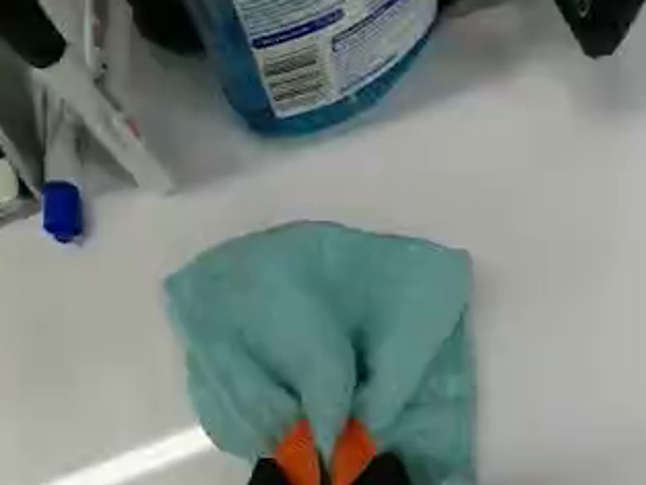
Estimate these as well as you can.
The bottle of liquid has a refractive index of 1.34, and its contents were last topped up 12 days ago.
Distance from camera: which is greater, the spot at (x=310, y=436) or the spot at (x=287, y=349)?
The spot at (x=287, y=349).
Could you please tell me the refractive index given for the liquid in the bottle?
It is 1.34.
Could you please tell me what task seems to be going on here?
The gripper seems to be handling a cloth, perhaps to wipe the surface or fold it.
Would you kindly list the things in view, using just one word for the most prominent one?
Cloth
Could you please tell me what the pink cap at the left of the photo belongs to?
The cap at the left is blue rather than pink, and it appears to be on a white marker.
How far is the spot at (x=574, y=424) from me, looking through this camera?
Roughly 20.0 centimeters.
